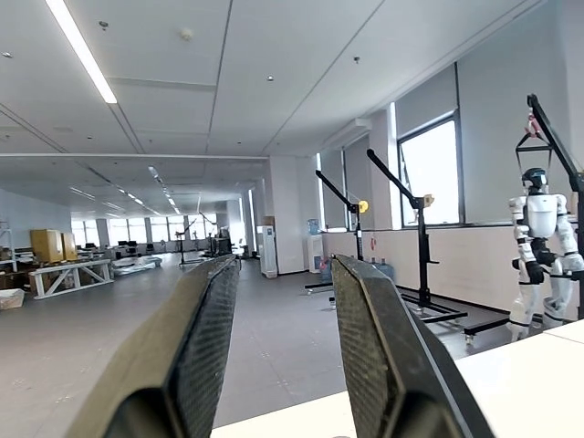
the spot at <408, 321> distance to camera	6.4 cm.
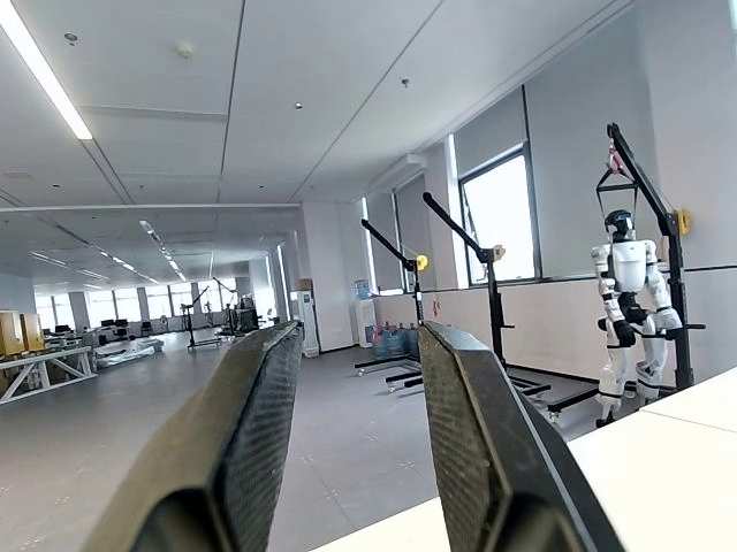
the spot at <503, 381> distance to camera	6.8 cm.
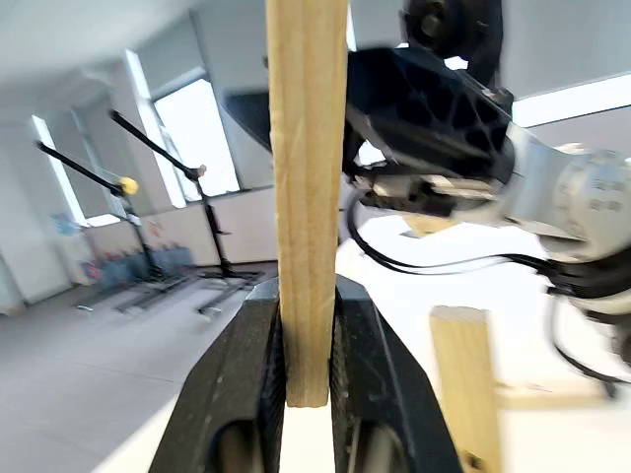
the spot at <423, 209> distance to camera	18.9 cm.
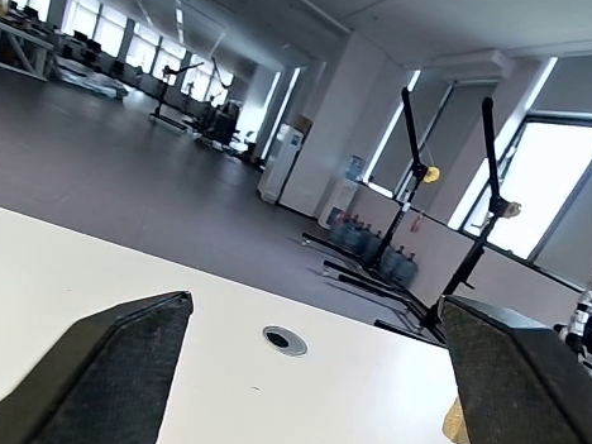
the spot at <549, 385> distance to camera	5.6 cm.
